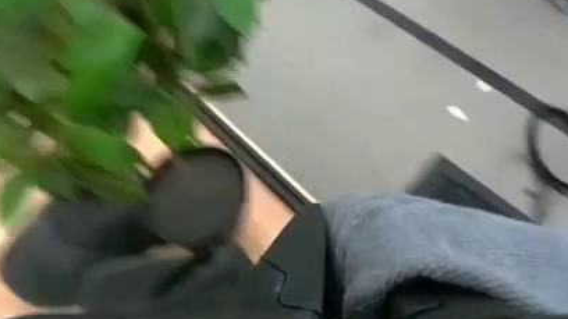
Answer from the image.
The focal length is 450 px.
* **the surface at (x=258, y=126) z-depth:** 1663mm
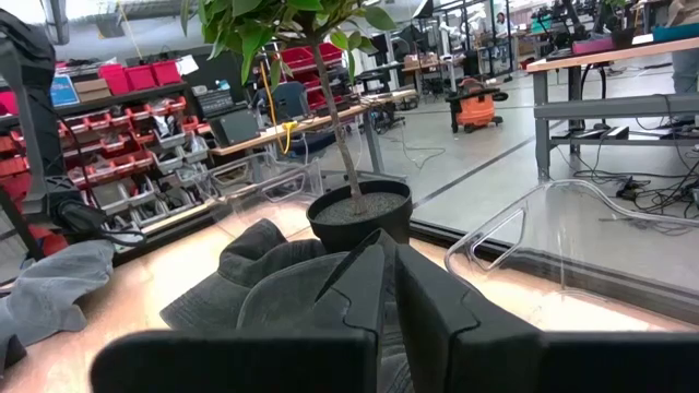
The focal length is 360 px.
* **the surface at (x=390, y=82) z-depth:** 5603mm
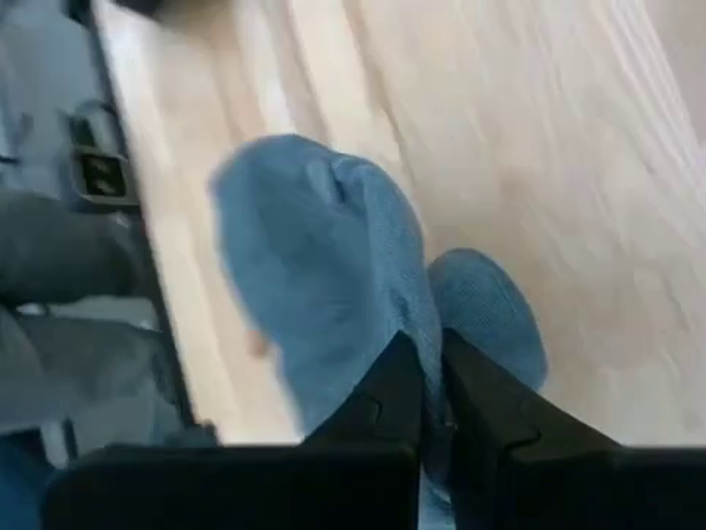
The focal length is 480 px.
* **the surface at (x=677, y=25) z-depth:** 217mm
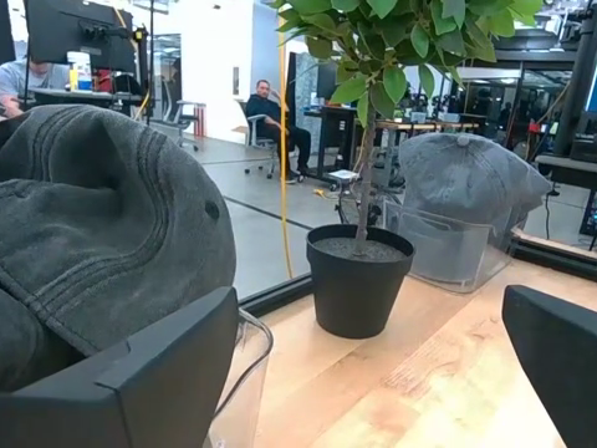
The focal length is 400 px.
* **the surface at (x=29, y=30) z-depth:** 2213mm
